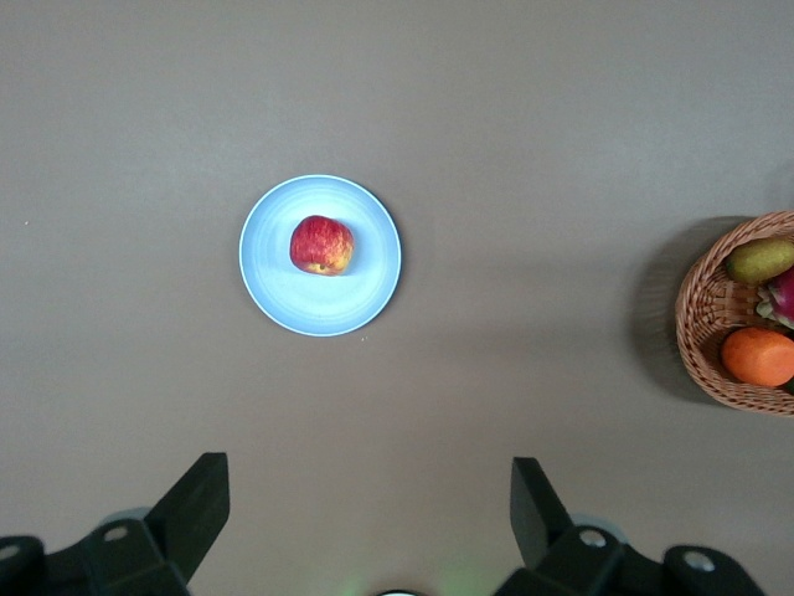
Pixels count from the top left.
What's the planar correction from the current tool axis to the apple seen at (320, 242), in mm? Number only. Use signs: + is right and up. [-78, 96]
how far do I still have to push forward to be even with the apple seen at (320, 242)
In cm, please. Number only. 37.3
